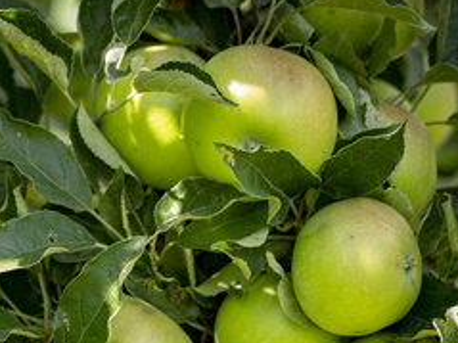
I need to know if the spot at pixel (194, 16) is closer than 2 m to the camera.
Yep

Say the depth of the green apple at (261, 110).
Its depth is about 0.665 m.

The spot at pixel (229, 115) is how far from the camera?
Estimated at 0.665 m.

